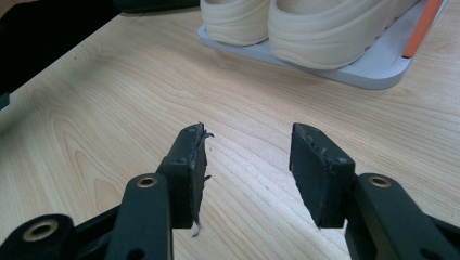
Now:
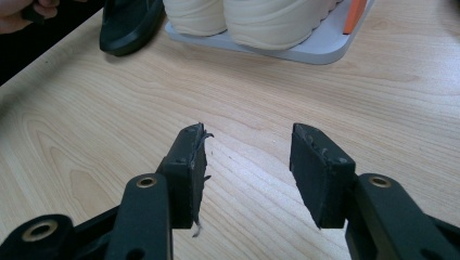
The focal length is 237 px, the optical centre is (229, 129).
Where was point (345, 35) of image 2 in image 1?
[405, 58]
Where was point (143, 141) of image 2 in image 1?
hidden
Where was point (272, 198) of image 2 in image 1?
[316, 244]
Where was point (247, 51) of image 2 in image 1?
[288, 66]
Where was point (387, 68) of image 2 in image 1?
[456, 102]
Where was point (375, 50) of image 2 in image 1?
[440, 78]
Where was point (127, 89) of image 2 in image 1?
[156, 95]
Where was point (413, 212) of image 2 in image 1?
on the gripper
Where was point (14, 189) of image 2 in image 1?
[39, 191]
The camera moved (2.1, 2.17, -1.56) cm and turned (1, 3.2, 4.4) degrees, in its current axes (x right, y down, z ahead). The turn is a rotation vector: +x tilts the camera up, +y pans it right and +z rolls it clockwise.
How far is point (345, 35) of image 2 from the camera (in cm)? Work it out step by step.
Match in image 1: (405, 58)
Lens distortion: small
Without the rotation = (405, 58) rotated by (-1, -3.2, -4.4) degrees = (379, 53)
Shift in x = 379 - 345 = 34 px
Pixels from centre = 379 - 229 = 150 px
Depth = (focal length * move right - pixels from centre * move ahead) / shift = (237 * 2.1 - 150 * (-1.56)) / 34 = (497.7 - (-234)) / 34 = 731.7 / 34 = 21.5 cm
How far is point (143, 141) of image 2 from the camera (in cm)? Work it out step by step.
Match in image 1: hidden, so can't triangulate
Estimated depth ~ 23.1 cm
